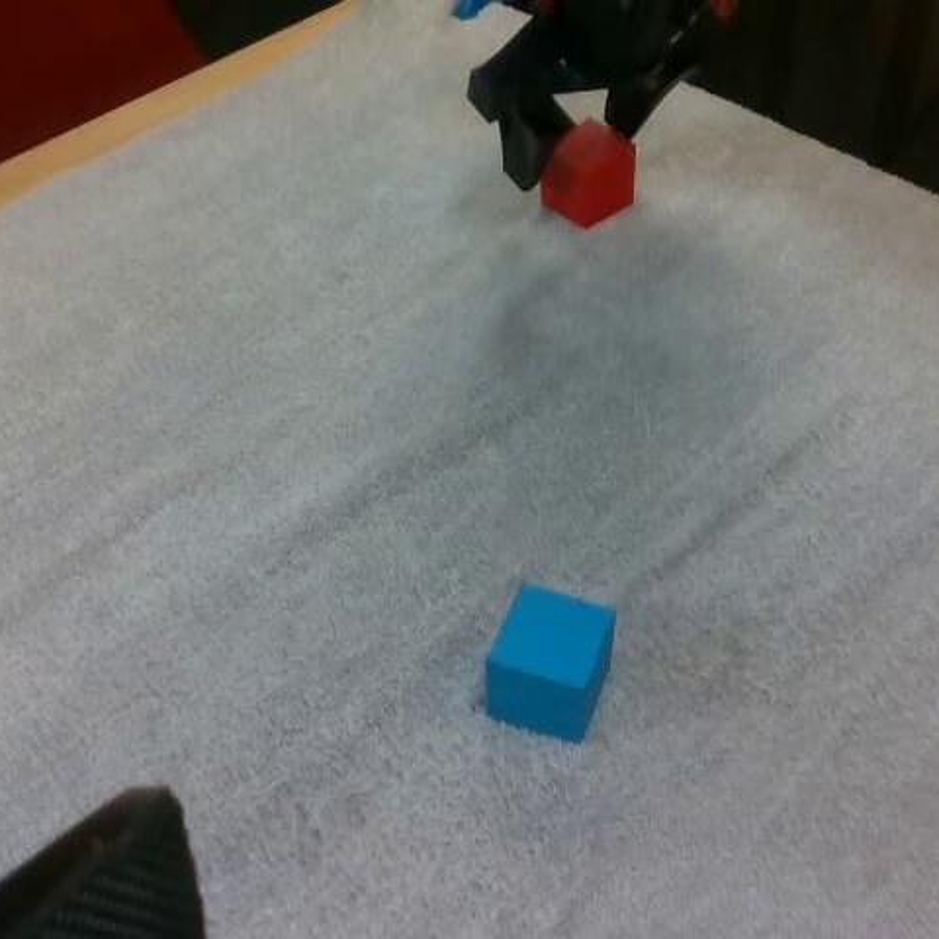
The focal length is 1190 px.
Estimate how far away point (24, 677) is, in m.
0.446
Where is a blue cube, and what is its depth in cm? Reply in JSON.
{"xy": [546, 666], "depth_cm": 41.1}
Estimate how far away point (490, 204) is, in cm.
63.3
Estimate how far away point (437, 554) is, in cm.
48.6
